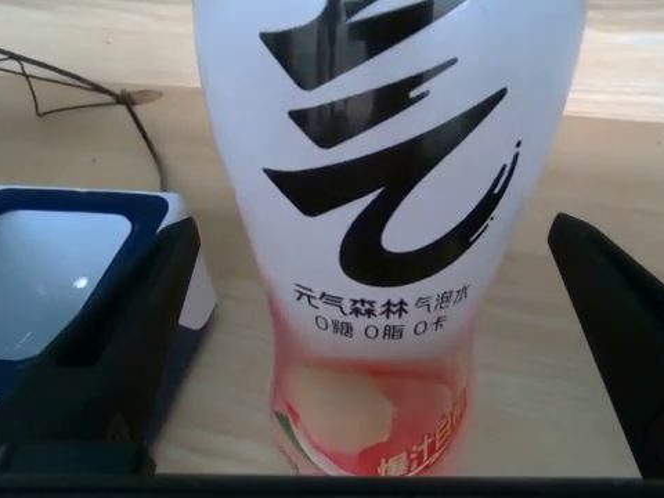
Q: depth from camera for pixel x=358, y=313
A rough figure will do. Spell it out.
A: Nine centimetres
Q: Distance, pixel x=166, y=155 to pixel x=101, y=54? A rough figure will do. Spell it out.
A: Twenty-four centimetres
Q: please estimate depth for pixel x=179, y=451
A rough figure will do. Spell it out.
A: Seventeen centimetres
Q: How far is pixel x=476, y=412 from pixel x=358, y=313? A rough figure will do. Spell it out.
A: Twelve centimetres
